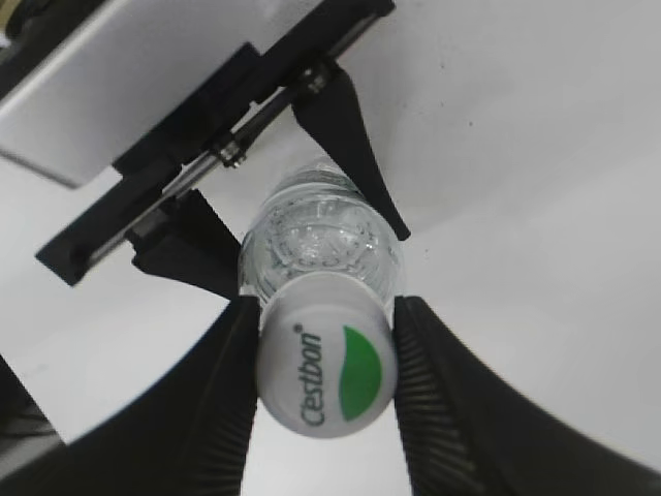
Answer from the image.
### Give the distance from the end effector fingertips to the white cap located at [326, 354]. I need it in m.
0.019 m.

